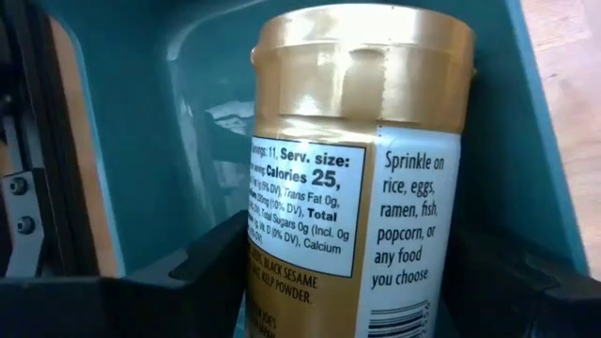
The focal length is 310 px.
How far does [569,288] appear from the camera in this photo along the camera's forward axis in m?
0.056

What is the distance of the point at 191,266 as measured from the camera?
66 millimetres

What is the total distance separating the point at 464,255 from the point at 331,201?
40mm

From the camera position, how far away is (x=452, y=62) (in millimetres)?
67

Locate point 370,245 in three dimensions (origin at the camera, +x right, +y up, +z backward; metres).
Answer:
(0.015, -0.016, -0.067)

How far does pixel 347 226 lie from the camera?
0.066 metres

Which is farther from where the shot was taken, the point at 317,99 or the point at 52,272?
the point at 52,272

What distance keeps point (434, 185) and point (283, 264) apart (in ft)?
0.130

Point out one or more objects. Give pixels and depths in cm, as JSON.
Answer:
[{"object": "spice jar", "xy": [362, 161], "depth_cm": 6.4}, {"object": "gold cap", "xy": [365, 61], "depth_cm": 6.3}]

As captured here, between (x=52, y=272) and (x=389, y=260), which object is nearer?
(x=389, y=260)

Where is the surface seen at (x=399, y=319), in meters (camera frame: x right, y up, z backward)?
(0.022, -0.034, -0.070)

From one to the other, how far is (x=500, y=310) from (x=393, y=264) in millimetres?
24

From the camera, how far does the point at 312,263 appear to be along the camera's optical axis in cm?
6.9

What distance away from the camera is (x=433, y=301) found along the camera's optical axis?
0.251ft

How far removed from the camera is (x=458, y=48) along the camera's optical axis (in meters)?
0.068

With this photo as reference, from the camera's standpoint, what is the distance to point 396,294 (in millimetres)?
69

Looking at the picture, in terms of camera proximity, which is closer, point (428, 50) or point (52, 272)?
point (428, 50)

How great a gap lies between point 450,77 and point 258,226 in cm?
5.7
